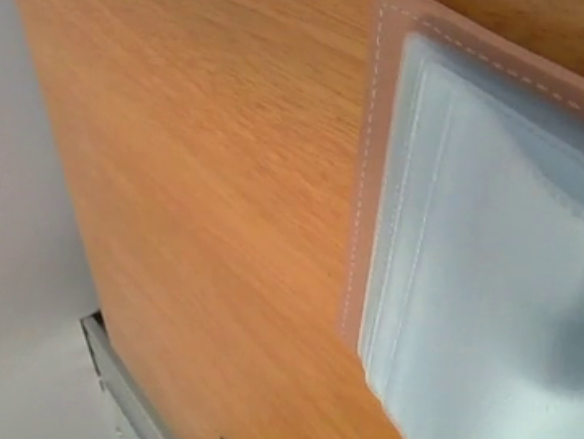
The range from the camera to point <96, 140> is 35cm.
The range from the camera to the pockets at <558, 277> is 11cm.
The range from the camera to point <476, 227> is 12cm.
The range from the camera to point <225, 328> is 29cm.
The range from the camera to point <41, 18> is 35cm.
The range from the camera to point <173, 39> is 22cm.
